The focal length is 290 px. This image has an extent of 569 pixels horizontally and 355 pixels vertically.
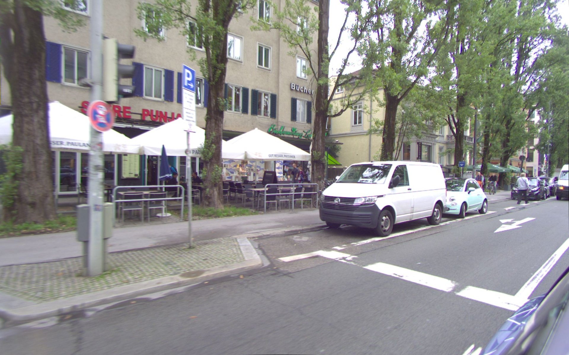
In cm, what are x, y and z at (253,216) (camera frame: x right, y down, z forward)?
(-88, 132, 957)

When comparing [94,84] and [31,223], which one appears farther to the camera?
[31,223]

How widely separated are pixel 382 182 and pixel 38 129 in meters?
8.55

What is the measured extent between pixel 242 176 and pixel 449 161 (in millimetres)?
31045

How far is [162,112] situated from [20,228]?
9914 millimetres

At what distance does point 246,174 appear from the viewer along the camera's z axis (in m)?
18.7

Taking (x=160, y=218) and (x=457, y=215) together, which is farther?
(x=457, y=215)

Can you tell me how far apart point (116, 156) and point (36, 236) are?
8638 millimetres

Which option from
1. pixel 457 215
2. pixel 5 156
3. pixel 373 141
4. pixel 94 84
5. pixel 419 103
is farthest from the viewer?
pixel 373 141

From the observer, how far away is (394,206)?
752 cm

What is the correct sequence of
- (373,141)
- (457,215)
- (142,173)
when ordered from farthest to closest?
(373,141), (142,173), (457,215)

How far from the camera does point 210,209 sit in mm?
9939

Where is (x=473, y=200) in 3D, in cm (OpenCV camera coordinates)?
(740, 98, 1131)

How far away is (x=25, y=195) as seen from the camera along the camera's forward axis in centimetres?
689

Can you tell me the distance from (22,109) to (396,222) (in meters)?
9.66

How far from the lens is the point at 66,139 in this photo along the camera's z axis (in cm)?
805

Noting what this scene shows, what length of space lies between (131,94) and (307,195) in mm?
8494

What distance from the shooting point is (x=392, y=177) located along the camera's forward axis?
7.68 m

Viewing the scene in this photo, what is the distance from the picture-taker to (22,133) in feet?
22.8

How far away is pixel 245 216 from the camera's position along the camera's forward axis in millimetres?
9387

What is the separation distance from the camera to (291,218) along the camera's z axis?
9411 millimetres

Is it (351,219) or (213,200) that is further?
(213,200)

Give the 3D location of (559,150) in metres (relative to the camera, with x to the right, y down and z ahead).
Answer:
(56.35, -4.63, 59.57)
